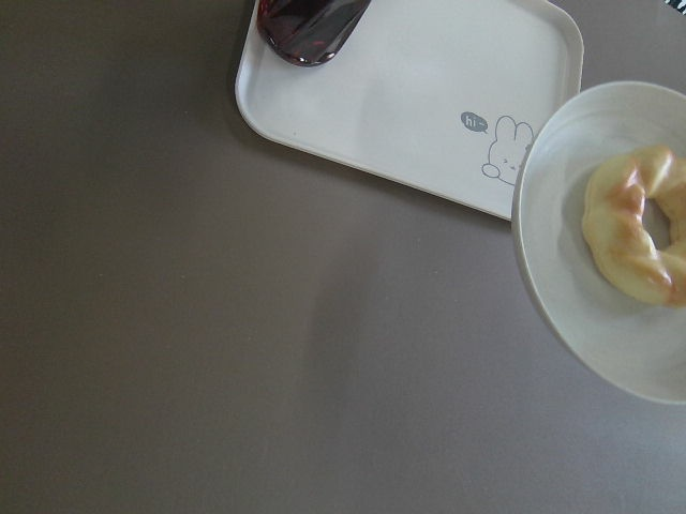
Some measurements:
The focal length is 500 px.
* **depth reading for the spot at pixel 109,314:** 12.1 inches
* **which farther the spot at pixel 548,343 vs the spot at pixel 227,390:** the spot at pixel 548,343
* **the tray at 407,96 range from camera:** 16.1 inches
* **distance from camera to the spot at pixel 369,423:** 14.4 inches
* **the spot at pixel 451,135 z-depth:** 16.6 inches
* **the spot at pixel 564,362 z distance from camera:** 17.5 inches
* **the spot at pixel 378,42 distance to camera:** 15.9 inches
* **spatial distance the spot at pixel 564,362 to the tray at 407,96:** 10.6 inches
